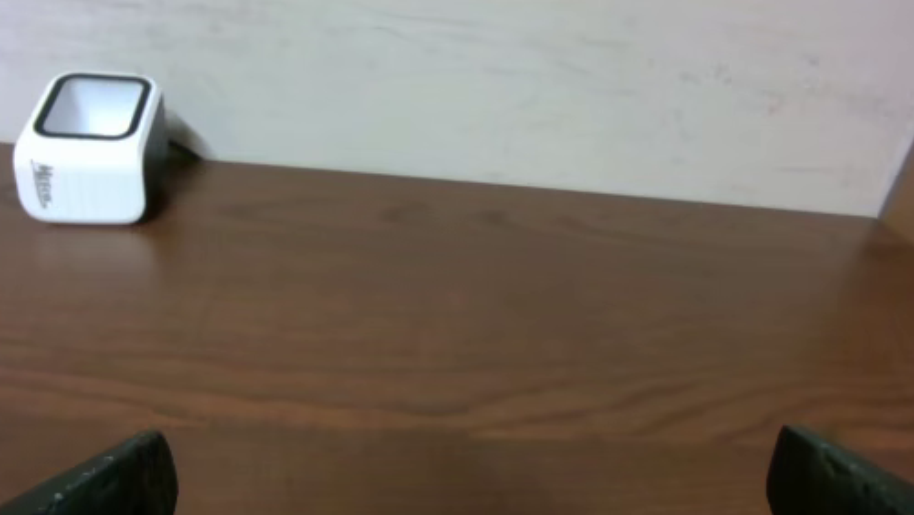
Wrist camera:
Q1. What's the approach-axis offset to the white barcode scanner at pixel 93,139 from the fingertips? Write numbers in words.
A1. Fourteen inches.

Q2. How far does the white barcode scanner at pixel 93,139 sit to either side of the jaws? Write numbers in words.
A2. Left eleven inches.

